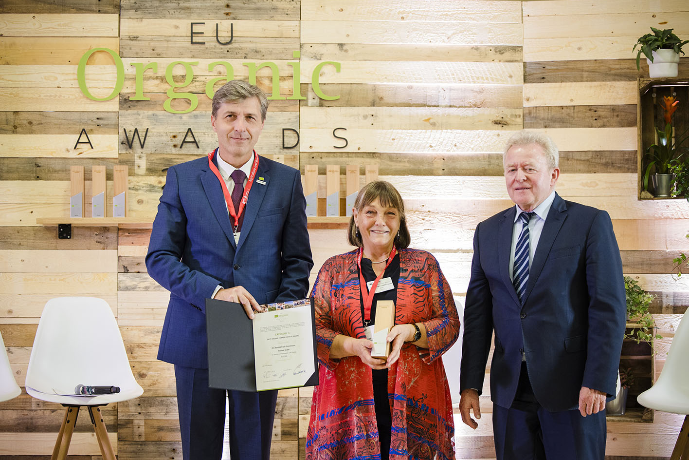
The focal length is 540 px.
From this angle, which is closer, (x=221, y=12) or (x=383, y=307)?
(x=383, y=307)

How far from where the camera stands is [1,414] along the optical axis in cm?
342

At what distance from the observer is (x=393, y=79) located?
138 inches

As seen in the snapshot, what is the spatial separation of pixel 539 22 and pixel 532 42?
0.44ft

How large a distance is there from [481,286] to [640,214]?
1.96 meters

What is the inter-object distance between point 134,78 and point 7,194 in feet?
3.60

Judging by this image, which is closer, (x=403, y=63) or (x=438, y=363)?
(x=438, y=363)

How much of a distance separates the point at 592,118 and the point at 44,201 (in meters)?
3.54

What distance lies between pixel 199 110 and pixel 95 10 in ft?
3.06

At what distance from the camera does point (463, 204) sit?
3476 mm

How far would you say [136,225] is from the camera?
11.2ft

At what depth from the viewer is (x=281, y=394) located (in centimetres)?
336

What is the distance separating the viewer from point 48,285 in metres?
3.44

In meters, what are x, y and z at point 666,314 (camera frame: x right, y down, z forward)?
(2.01, 0.53, 3.41)

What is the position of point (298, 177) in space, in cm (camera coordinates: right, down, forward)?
(-18, -20, 213)

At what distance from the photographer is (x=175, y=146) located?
3466mm

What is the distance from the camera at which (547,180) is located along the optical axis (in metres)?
1.93

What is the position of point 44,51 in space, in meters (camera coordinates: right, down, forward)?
(-1.93, -1.15, 3.50)

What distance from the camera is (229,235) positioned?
192 centimetres

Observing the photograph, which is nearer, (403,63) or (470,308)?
(470,308)

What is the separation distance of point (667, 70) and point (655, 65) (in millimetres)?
75
